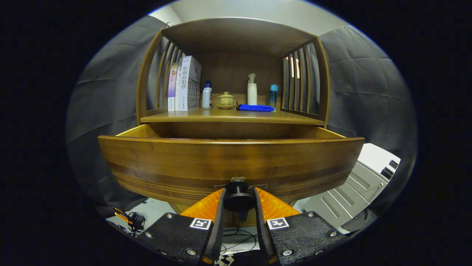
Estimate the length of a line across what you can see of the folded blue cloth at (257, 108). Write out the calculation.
True size ≈ 14.4 cm
Opposite edges: (236, 107), (274, 109)
Size in pixels = √((274 − 236)² + (109 − 107)²) = 38 px
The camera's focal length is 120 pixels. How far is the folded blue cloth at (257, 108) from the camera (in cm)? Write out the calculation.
Depth = focal length × true size ÷ size in pixels = 120 × 14.4 ÷ 38 = 45.5 cm
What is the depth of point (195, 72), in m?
0.401
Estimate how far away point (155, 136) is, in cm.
29.8
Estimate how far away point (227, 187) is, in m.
0.137
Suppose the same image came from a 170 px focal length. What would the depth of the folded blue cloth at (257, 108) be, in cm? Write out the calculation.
Depth = focal length × true size ÷ size in pixels = 170 × 14.4 ÷ 38 = 64.4 cm
